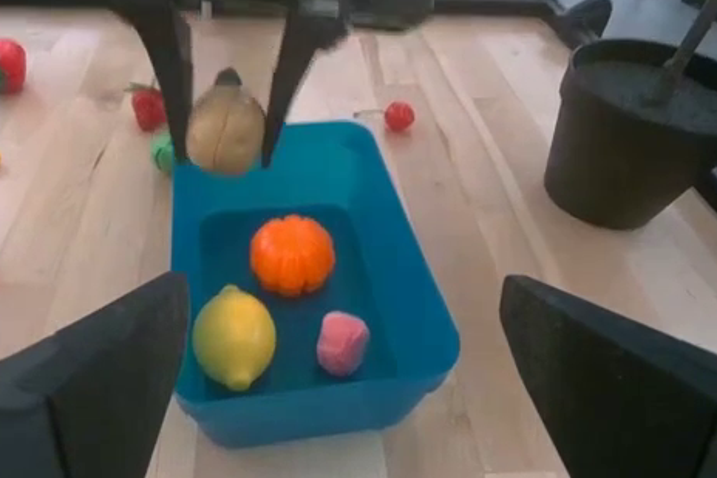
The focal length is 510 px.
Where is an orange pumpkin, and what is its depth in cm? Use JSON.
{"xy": [294, 252], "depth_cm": 29.6}
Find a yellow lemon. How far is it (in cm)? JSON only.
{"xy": [234, 334], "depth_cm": 24.9}
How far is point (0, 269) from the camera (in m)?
0.323
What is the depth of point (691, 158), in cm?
30.6
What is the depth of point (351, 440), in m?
0.256
